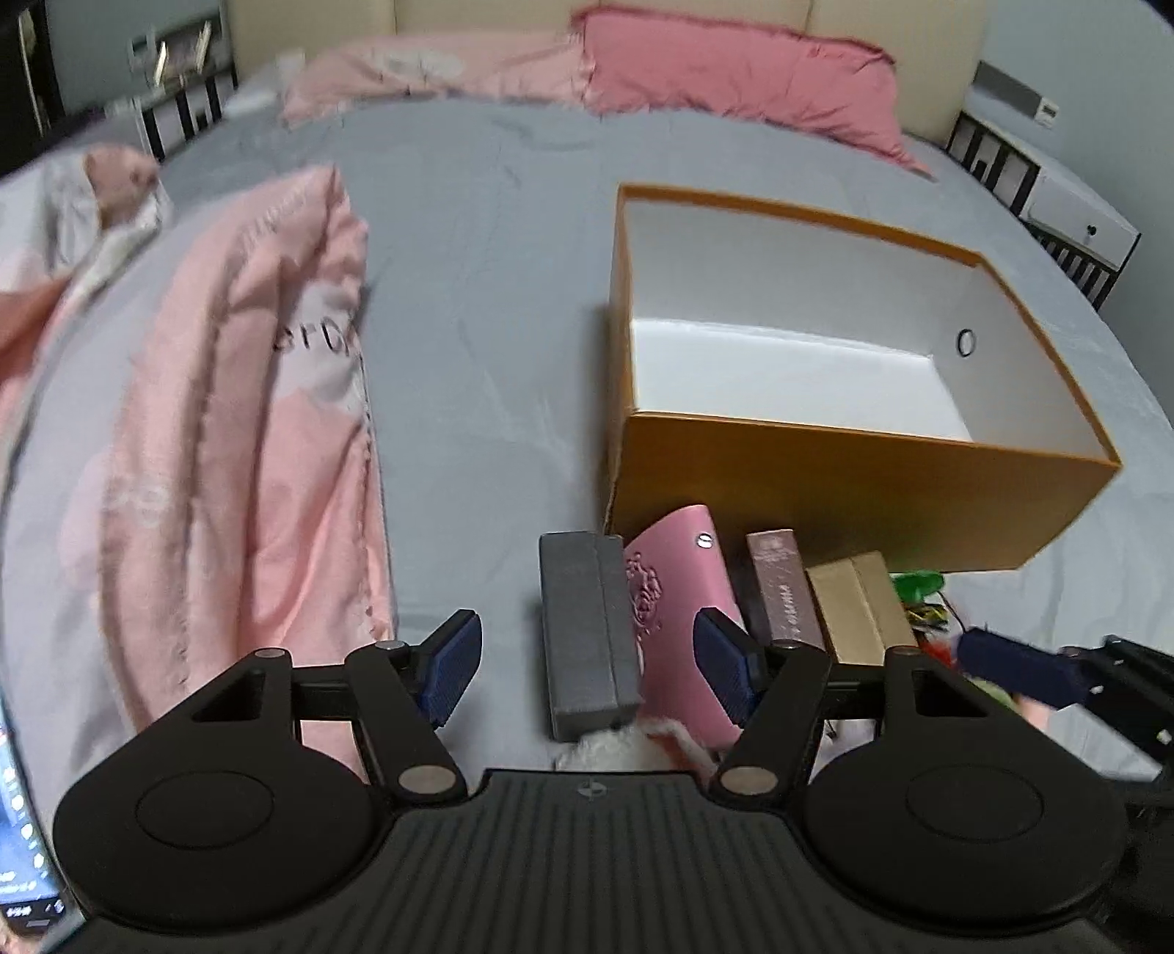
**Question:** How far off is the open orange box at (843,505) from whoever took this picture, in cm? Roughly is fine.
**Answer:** Roughly 23 centimeters.

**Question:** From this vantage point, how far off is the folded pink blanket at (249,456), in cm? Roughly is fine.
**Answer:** Approximately 22 centimeters.

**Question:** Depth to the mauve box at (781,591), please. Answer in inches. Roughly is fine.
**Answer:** Somewhere near 9 inches.

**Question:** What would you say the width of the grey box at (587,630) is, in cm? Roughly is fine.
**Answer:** Somewhere near 4 centimeters.

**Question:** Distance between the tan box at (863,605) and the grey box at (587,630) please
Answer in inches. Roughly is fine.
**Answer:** I get 5 inches.

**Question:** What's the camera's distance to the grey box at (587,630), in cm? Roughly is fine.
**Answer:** That's 20 centimeters.

